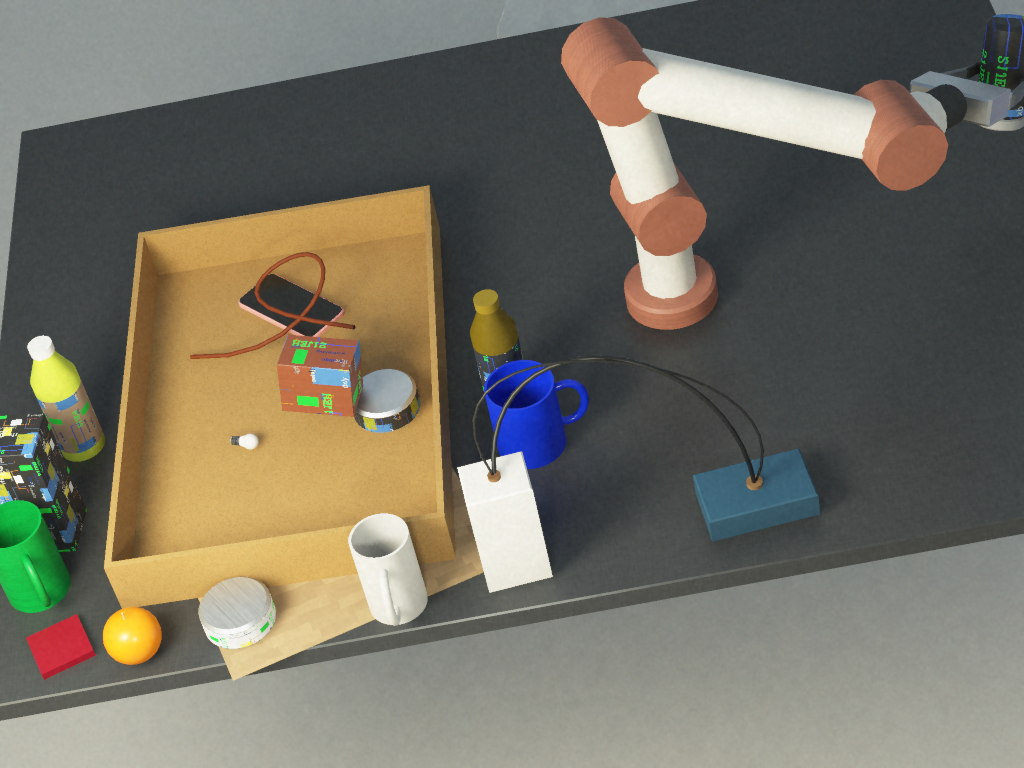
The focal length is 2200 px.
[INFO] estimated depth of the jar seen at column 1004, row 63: 272 cm
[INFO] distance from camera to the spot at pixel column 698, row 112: 252 cm
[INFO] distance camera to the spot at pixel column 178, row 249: 298 cm
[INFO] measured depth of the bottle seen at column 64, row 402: 271 cm
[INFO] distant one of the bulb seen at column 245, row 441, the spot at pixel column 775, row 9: The spot at pixel column 775, row 9
